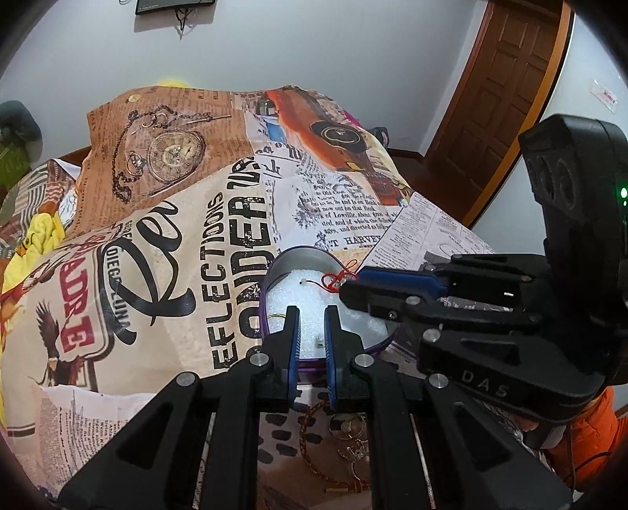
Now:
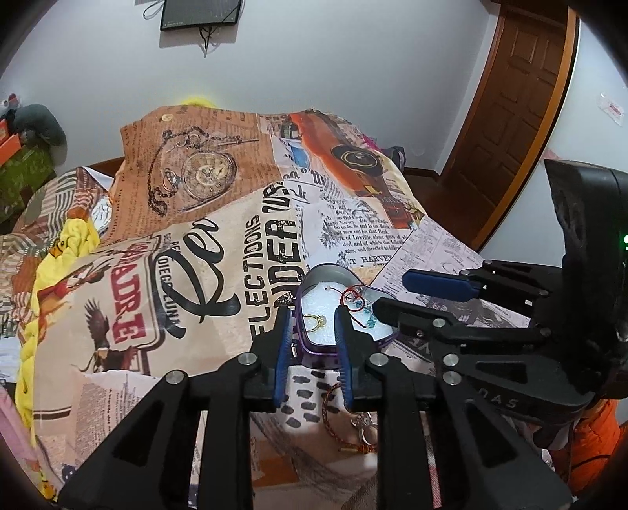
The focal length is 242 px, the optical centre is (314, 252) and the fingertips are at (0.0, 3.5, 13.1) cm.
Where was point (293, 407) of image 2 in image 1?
[262, 437]
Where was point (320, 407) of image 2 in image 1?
[297, 437]
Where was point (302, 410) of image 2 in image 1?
[274, 440]
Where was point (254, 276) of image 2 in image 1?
[214, 265]
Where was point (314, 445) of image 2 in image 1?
[291, 485]
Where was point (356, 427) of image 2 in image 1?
[344, 459]
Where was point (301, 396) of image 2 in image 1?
[272, 422]
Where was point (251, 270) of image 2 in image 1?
[209, 258]
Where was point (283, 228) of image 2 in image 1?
[250, 206]
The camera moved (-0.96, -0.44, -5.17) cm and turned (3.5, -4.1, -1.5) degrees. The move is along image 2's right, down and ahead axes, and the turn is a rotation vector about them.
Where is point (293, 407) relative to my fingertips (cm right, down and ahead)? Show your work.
In image 1: (262, 437)
Lens distortion: too large to triangulate
Depth by eye ≈ 15.5 cm
Right of the camera ≈ -1.6 cm
Down from the camera ≈ 11.7 cm
From the fingertips = (right, down, depth) - fingertips = (-1.6, 11.7, 15.5) - (0.0, 3.5, 13.1) = (-1.6, 8.2, 2.4) cm
Would the fingertips close on that exact spot? no
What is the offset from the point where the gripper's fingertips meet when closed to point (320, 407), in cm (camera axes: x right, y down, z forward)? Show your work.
In image 1: (297, 437)
Lens distortion: too large to triangulate
Depth by eye ≈ 15.5 cm
Right of the camera ≈ 0.5 cm
Down from the camera ≈ 11.7 cm
From the fingertips = (right, down, depth) - fingertips = (0.5, 11.7, 15.5) - (0.0, 3.5, 13.1) = (0.5, 8.2, 2.4) cm
Would the fingertips close on that exact spot? no
